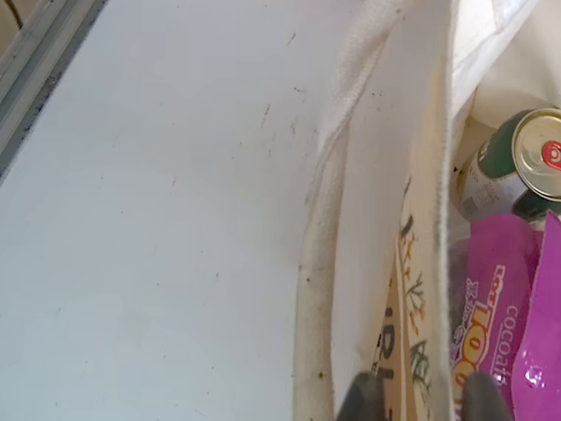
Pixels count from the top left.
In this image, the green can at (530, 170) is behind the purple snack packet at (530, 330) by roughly 5.2 cm.
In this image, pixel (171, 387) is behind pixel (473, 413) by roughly 28.9 cm.
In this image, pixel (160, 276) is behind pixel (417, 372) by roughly 30.0 cm.
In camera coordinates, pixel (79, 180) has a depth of 40.5 cm.
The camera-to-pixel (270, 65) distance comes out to 41.3 cm.
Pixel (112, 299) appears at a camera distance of 38.5 cm.
